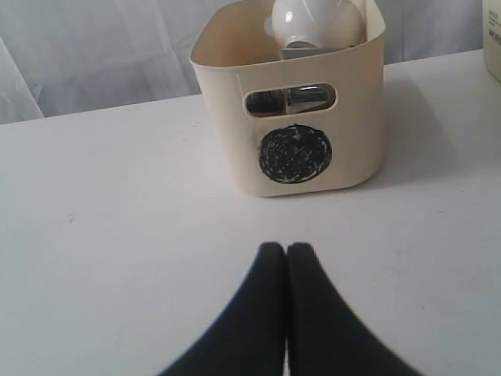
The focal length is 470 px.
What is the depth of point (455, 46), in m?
0.76
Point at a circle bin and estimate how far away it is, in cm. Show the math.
Position in the image: (330, 148)
Edge pixels: (207, 107), (381, 80)
Apparent size = sqrt((381 - 207)^2 + (107 - 80)^2) = 176 px
Actual size ≈ 15.5 cm
Distance = focal length * actual size / apparent size = 470 * 15.5 / 176 = 41.4 cm
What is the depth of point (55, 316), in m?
0.37
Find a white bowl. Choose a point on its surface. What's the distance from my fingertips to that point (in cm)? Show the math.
Where the fingertips would meet: pixel (285, 276), depth ≈ 12.0 cm
White bowl: pixel (313, 15), depth ≈ 50.8 cm
Forward = object depth - fingertip depth = 50.8 - 12.0 = 38.8 cm
Right of the fingertips ≈ 3.5 cm
Down from the fingertips ≈ -17.8 cm
Total distance = sqrt(forward^2 + right^2 + down^2) = sqrt(38.8^2 + 3.5^2 + (-17.8)^2) = 42.8 cm
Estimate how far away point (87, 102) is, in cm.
82.0
